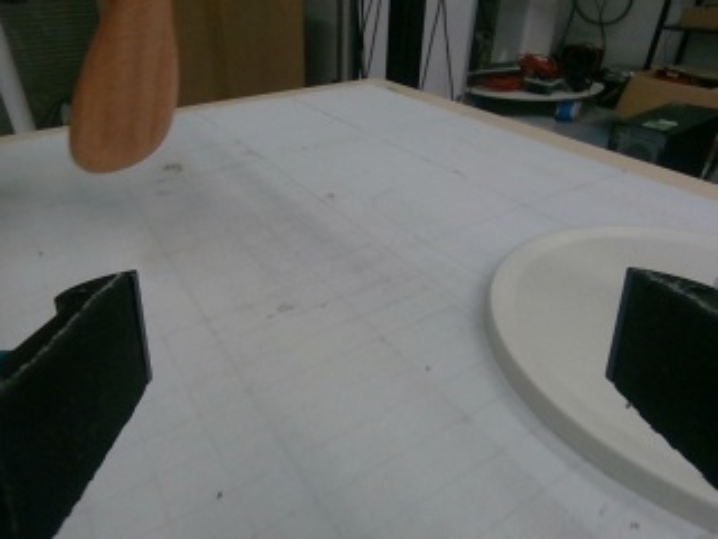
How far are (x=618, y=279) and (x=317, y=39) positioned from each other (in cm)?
204.4

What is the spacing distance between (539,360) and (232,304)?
15.7 centimetres

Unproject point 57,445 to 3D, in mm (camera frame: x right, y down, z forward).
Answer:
(-37, 21, 56)

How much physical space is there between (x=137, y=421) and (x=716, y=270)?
0.310 m

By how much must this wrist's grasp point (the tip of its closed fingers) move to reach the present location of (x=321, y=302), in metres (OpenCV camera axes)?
(-0.022, 0.012, 0.157)

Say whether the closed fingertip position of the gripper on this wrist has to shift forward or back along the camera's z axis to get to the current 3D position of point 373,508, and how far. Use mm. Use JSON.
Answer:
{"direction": "forward", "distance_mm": 57}

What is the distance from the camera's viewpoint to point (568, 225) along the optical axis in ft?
1.153

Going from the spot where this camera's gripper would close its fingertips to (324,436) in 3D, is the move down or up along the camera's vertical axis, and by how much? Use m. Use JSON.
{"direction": "down", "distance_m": 0.060}

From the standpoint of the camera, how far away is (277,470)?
18.1 centimetres

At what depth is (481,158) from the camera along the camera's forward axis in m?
0.461

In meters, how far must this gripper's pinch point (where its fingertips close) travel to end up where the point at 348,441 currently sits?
0.101

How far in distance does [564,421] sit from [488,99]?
284.2 cm

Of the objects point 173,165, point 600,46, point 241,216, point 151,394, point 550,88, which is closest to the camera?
point 151,394

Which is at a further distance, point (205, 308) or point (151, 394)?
point (205, 308)

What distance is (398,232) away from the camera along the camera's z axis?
0.339 metres

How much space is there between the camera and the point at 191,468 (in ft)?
0.589

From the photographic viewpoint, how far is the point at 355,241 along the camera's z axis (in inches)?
12.83

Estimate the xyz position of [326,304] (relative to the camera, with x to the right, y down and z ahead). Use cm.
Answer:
(-1.8, 1.9, 26.8)

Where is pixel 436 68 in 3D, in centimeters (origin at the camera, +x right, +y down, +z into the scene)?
(26.4, -69.1, 169.7)

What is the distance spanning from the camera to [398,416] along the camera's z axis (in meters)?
0.204

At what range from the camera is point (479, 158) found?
46.1 cm

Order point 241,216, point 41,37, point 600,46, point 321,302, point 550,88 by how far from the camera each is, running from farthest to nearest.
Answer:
point 600,46 > point 550,88 > point 41,37 > point 241,216 > point 321,302

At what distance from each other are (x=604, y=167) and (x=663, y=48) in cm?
325.5

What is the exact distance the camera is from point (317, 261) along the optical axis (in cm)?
30.5

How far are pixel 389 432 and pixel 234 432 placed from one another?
2.46 inches

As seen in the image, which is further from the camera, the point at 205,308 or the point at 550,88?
the point at 550,88

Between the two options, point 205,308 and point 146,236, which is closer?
point 205,308
